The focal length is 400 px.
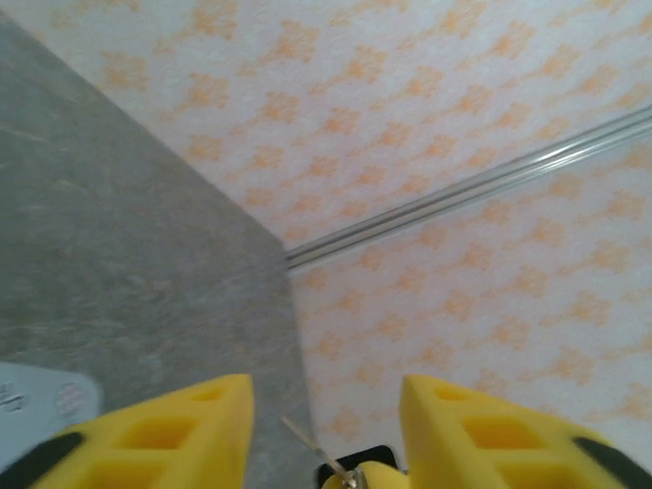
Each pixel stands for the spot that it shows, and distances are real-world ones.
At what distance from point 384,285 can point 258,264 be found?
0.248m

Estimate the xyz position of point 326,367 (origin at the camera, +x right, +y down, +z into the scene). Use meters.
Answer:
(0.010, 0.228, 0.748)

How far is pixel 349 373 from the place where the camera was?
72.6 centimetres

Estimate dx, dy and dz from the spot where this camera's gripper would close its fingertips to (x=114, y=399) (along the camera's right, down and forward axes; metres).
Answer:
(-0.173, 0.094, 0.238)

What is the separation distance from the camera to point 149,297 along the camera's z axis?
0.412 m

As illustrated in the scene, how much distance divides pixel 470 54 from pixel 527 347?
0.444 meters

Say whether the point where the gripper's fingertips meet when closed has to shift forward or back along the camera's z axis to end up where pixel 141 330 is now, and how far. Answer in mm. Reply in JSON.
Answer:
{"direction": "forward", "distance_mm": 292}

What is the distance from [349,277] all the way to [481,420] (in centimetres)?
73.6

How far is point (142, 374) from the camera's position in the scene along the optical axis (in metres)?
0.367

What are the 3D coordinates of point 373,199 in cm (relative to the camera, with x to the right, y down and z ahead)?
(9.9, -8.7, 75.7)

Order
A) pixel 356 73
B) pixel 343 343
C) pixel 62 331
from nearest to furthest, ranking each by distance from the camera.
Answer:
1. pixel 62 331
2. pixel 356 73
3. pixel 343 343

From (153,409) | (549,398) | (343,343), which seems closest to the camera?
(153,409)

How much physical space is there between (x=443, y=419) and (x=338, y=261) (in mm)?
761

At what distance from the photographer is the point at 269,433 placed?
52.4 cm

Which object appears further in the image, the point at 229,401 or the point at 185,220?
the point at 185,220

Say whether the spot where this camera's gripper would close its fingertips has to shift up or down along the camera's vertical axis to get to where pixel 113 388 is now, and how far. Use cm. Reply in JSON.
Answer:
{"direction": "down", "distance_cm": 8.6}

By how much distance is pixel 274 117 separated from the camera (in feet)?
1.806

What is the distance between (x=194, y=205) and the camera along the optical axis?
558 millimetres

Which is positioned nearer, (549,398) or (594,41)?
(594,41)

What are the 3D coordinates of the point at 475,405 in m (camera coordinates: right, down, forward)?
(0.029, 0.030, 0.074)

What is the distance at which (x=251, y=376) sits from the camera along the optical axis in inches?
21.04

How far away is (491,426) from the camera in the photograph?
71mm

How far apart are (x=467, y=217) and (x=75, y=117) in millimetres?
636

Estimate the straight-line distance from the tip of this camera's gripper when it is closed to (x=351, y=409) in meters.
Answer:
0.656

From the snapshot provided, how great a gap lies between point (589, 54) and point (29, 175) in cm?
69.1

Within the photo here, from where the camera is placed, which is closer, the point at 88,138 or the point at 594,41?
the point at 88,138

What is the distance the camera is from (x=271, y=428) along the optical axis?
0.534 m
